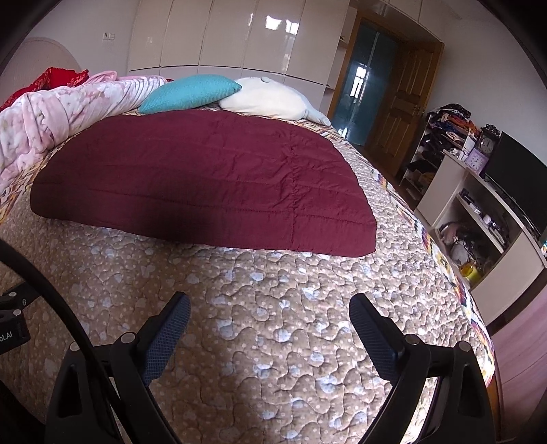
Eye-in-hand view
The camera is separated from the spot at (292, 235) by 22.5 centimetres.
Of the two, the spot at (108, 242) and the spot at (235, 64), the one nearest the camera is the spot at (108, 242).
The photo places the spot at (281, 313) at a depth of 20.2 centimetres.
